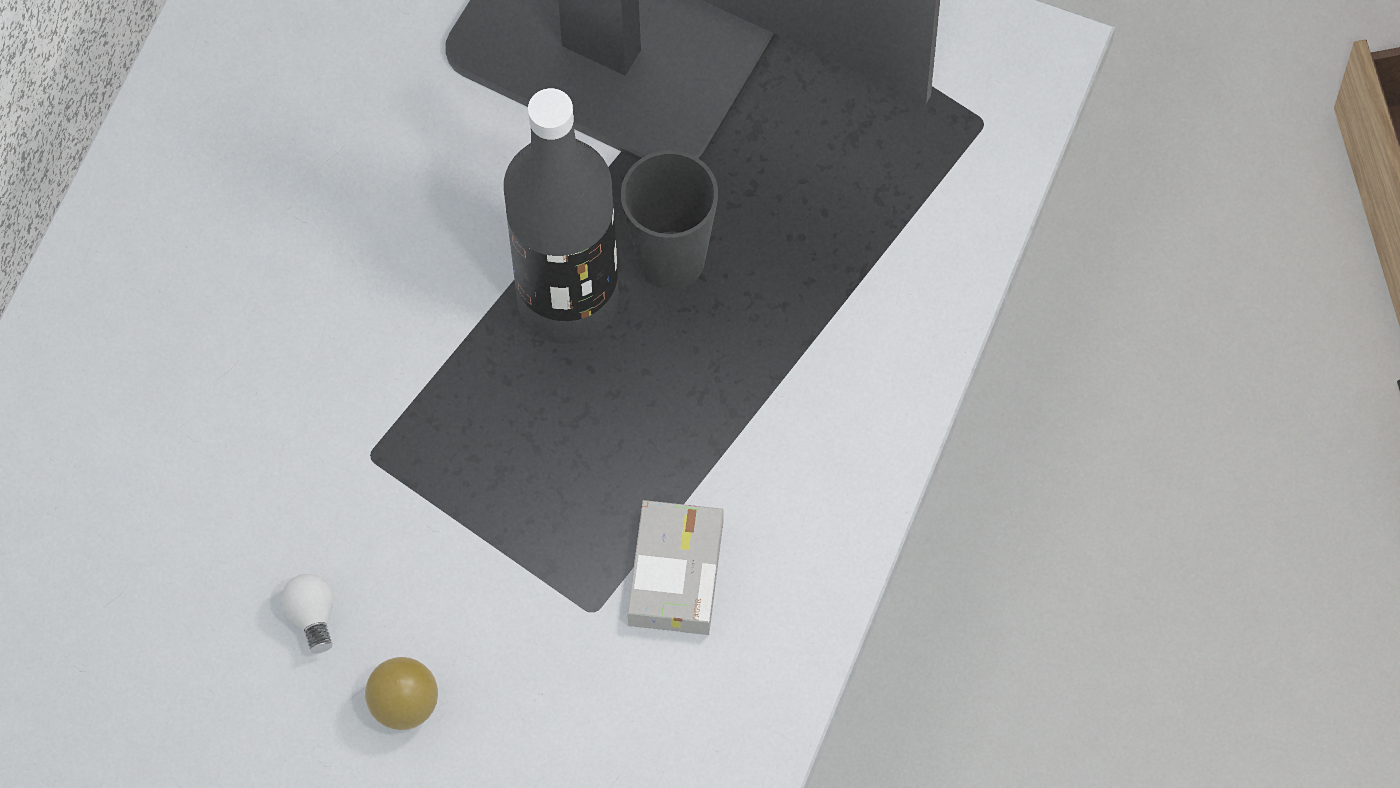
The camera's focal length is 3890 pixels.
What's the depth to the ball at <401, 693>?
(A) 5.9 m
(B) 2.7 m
(B) 2.7 m

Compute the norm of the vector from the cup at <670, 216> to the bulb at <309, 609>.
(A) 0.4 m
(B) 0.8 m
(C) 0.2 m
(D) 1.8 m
(A) 0.4 m

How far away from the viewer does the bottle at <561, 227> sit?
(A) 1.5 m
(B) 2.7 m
(B) 2.7 m

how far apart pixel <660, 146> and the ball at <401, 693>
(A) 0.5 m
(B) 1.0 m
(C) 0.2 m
(A) 0.5 m

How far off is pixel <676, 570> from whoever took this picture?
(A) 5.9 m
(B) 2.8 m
(B) 2.8 m

